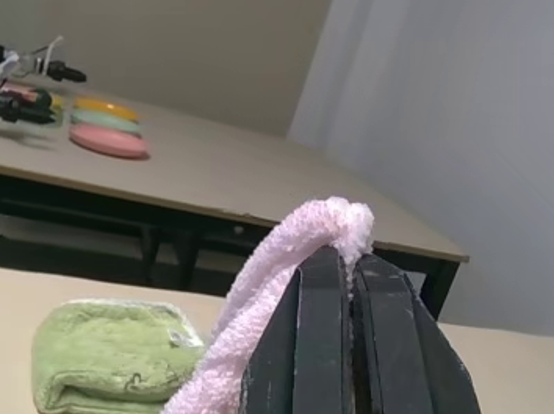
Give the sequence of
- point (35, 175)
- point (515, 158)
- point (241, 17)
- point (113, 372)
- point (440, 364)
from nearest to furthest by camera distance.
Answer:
1. point (440, 364)
2. point (113, 372)
3. point (35, 175)
4. point (515, 158)
5. point (241, 17)

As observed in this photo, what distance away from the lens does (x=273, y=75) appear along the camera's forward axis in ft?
8.012

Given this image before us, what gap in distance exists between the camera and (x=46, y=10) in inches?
81.93

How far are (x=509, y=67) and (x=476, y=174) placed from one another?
0.340 metres

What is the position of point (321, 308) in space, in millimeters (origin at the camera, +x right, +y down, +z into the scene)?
(7, 17, 102)

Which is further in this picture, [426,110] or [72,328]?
[426,110]

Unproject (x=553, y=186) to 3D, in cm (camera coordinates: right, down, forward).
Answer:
(75.8, -5.6, 168.7)

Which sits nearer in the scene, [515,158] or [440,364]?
[440,364]

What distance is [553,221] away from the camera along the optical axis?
1.671 m

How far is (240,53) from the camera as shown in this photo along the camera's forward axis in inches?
93.01

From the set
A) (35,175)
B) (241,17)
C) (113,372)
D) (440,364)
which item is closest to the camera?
(440,364)

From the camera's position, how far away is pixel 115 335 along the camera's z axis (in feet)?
1.978

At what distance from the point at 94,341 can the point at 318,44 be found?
2056 millimetres

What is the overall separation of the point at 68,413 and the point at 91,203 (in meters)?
0.692

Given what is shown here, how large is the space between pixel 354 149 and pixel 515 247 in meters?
0.957

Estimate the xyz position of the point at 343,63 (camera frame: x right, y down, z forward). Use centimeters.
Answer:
(26.7, -58.0, 249.7)

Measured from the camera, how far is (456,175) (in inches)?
80.25

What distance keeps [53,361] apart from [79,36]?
1.831 meters

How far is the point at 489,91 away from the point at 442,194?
1.215 ft

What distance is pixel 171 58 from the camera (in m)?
2.277

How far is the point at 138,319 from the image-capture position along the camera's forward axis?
0.646m

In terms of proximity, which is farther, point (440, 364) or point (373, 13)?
point (373, 13)

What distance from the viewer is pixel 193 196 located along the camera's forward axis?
1.295 metres
